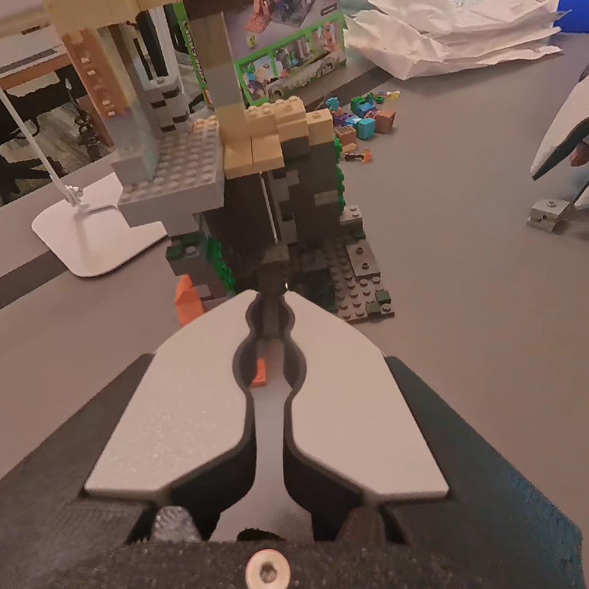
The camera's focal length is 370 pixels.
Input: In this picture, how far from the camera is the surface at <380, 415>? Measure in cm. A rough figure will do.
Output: 8
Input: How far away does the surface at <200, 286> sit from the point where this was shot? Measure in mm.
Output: 212
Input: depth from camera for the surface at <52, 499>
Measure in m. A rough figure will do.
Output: 0.06
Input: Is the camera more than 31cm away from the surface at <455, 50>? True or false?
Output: true
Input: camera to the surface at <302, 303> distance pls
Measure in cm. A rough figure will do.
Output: 12
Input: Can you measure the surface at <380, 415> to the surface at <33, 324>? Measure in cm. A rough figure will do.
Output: 29
